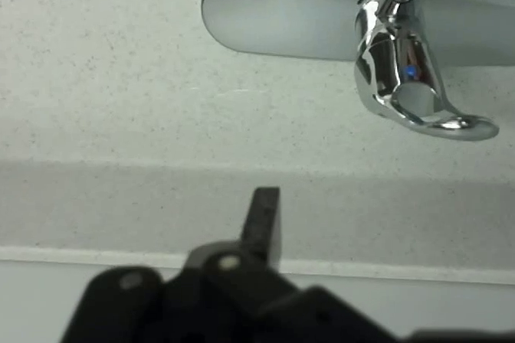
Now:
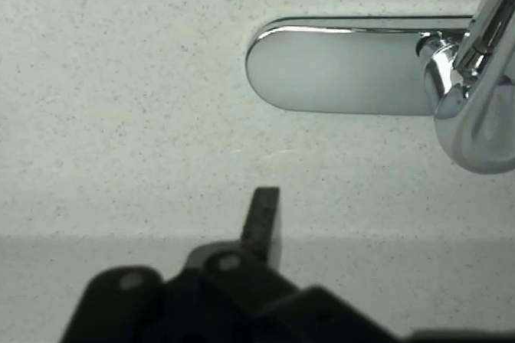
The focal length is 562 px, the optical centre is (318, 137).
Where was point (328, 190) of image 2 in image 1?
[275, 128]
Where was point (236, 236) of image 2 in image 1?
[193, 169]
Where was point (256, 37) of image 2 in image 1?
out of view
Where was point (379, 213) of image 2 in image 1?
[321, 152]
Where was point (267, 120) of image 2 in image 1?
[221, 61]
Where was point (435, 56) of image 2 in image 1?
[365, 7]
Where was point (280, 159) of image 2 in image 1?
[233, 98]
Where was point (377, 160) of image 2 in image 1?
[318, 102]
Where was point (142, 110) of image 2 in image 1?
[110, 47]
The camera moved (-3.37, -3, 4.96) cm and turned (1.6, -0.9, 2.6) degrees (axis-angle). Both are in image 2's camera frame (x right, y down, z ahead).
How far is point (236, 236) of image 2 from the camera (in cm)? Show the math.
Match in image 1: (193, 169)
Lens distortion: small
With the camera's turn undone = (193, 169) rotated by (-1.6, 0.9, -2.6) degrees = (204, 190)
Shift in y = 190 - 236 = -46 px
Pixels from centre = 190 - 137 = 53 px
Depth = (focal length * move down - pixels from centre * move ahead) / shift = (562 * (-3) - 53 * 4.96) / (-46) = (-1686 - 262.88) / (-46) = -1948.88 / (-46) = 42.4 cm
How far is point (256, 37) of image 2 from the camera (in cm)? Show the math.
Match in image 1: out of view, so can't triangulate
Depth by eye ~ 33.1 cm
